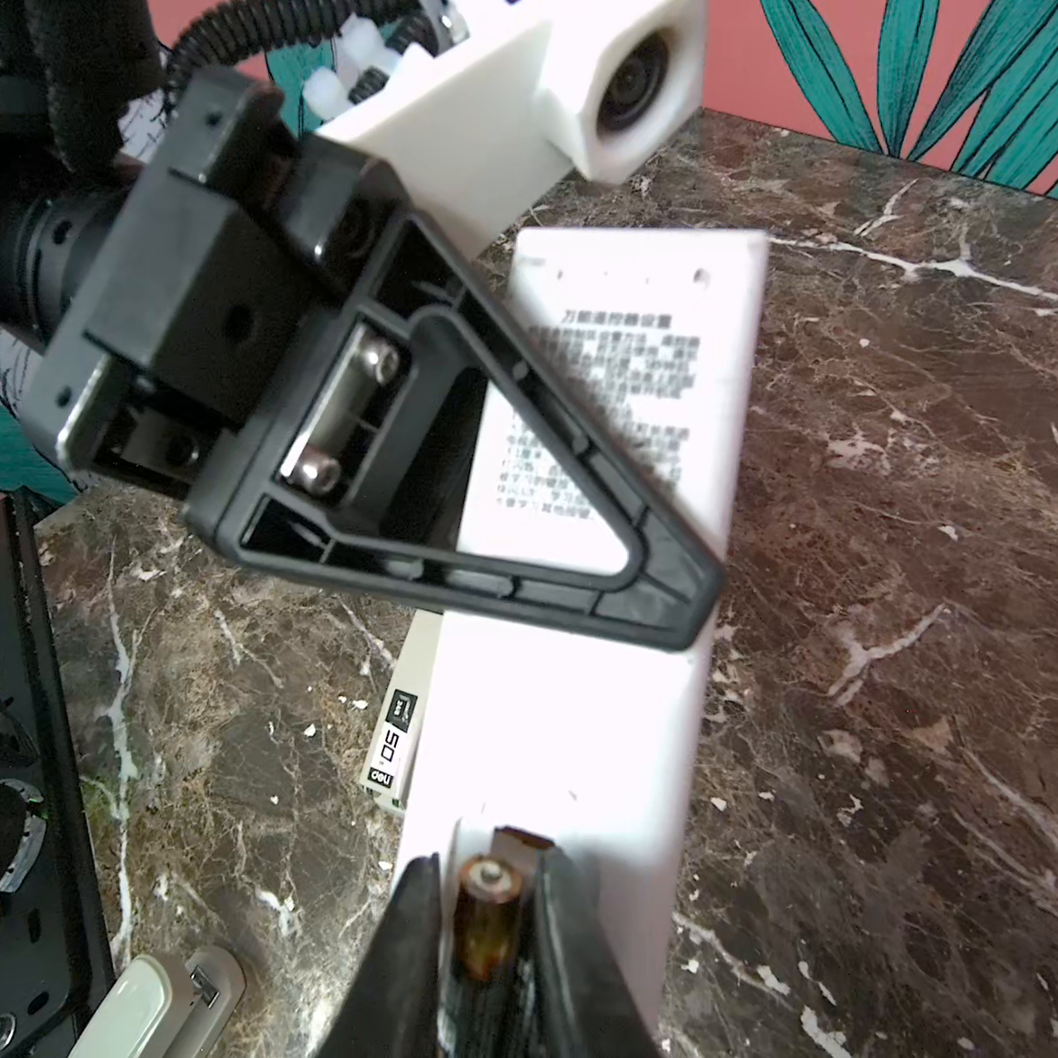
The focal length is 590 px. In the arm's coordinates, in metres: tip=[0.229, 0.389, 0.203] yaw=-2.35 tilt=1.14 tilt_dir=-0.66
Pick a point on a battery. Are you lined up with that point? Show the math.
Battery: pixel (489, 935)
Spot straight below the gripper: (474, 887)
Offset right in the image ≈ 0.005 m
Offset up in the image ≈ -0.008 m
Image right, in the arm's axes = (cos(yaw), sin(yaw)) = (cos(-2.35), sin(-2.35)) = (-0.703, -0.711)
Image up, in the arm's axes = (-sin(yaw), cos(yaw)) = (0.711, -0.703)
Move = offset right × image right + offset up × image up = 0.005 × (-0.703, -0.711) + (-0.008) × (0.711, -0.703) = (-0.009, 0.002) m
Target = tip + move = (0.229, 0.389) + (-0.009, 0.002) = (0.220, 0.391) m
Length of the move = √((-0.009)² + 0.002²) = 0.009 m
Lined up (within 0.02 m)? 0.009 < 0.02, so yes
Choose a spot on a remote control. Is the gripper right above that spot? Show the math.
Remote control: pixel (557, 715)
Spot straight below the gripper: (474, 887)
Offset right in the image ≈ 0.016 m
Offset up in the image ≈ 0.023 m
Image right, in the arm's axes = (cos(yaw), sin(yaw)) = (cos(-2.35), sin(-2.35)) = (-0.703, -0.711)
Image up, in the arm's axes = (-sin(yaw), cos(yaw)) = (0.711, -0.703)
Move = offset right × image right + offset up × image up = 0.016 × (-0.703, -0.711) + 0.023 × (0.711, -0.703) = (0.005, -0.028) m
Target = tip + move = (0.229, 0.389) + (0.005, -0.028) = (0.234, 0.361) m
Length of the move = √(0.005² + (-0.028)²) = 0.028 m
Lined up (within 0.02 m)? 0.028 ≥ 0.02, so no
